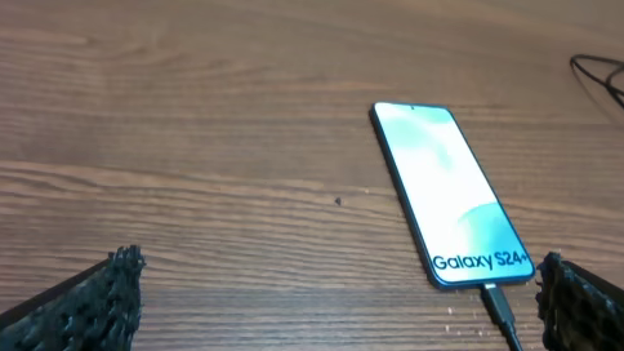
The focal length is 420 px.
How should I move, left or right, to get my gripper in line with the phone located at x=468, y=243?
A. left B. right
B
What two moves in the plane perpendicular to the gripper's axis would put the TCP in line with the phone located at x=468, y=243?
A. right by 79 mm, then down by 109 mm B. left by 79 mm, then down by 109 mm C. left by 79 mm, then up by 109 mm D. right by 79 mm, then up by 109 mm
A
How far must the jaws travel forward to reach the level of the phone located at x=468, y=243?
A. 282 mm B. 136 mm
B
